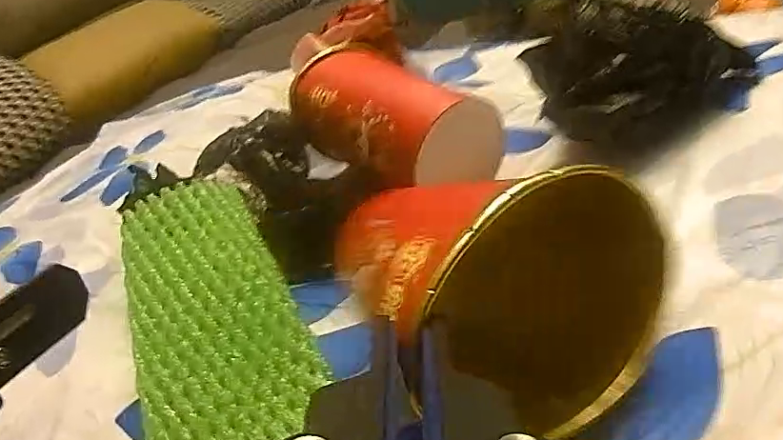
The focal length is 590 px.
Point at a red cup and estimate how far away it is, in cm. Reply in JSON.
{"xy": [371, 114], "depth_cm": 24.6}
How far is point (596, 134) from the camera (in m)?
0.246
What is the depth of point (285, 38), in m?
1.678
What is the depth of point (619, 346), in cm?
14.2
